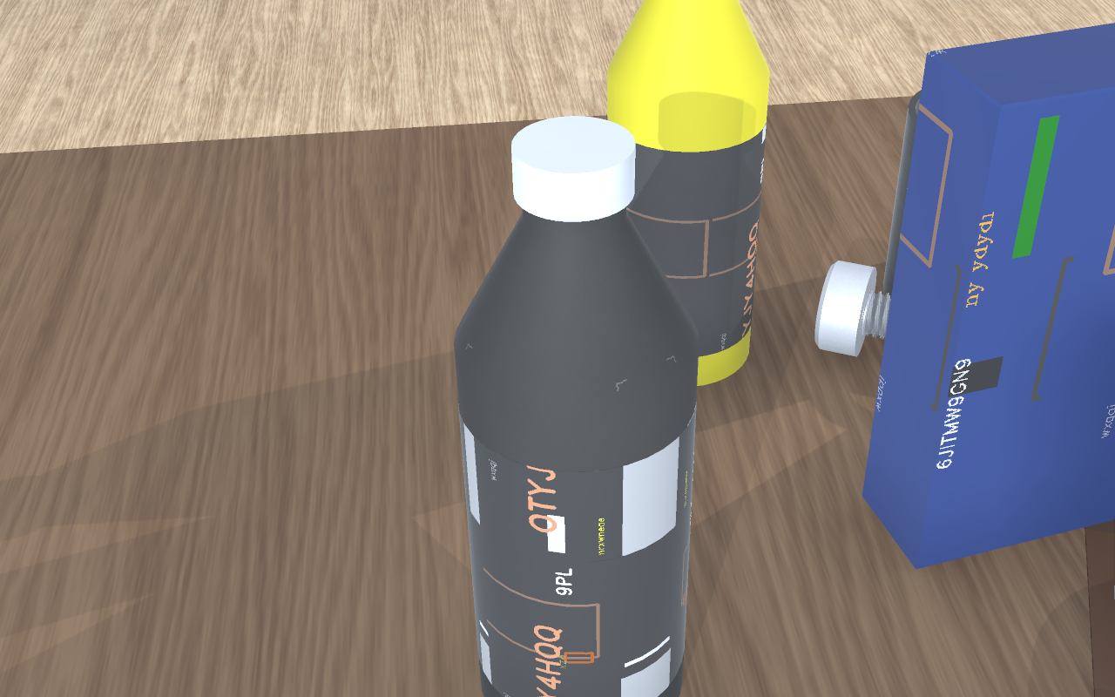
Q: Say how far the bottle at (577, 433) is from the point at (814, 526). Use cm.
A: 18.1cm
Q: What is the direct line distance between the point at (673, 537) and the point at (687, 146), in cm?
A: 17.3cm
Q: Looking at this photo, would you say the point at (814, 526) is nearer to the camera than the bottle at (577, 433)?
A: no
